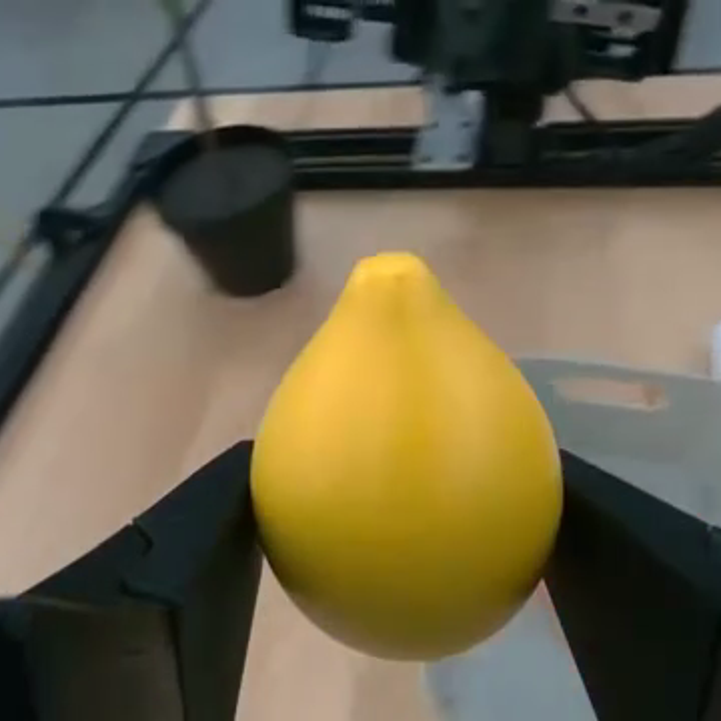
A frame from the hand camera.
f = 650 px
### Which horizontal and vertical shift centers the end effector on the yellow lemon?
Left 0.3cm; up 1.8cm.

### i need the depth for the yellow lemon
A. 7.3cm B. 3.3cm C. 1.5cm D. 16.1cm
A

